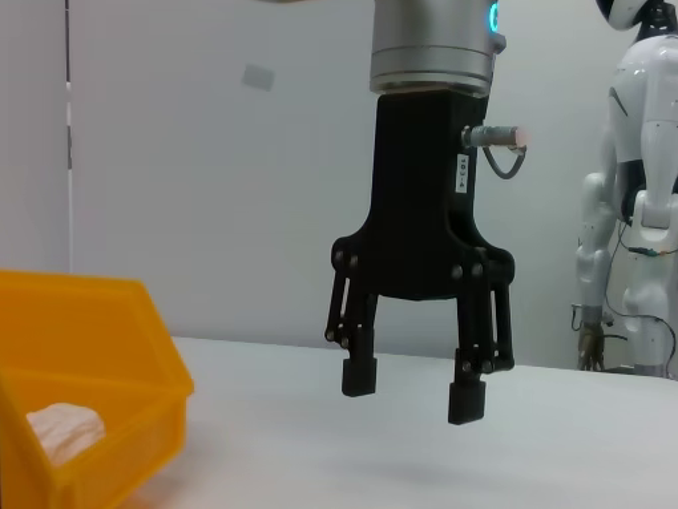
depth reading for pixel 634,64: 1852 millimetres
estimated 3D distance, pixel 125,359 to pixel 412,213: 190 millimetres
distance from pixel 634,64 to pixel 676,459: 1487 millimetres
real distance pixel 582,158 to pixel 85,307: 2209 millimetres
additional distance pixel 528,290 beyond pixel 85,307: 2094 millimetres
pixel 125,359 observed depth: 472 millimetres
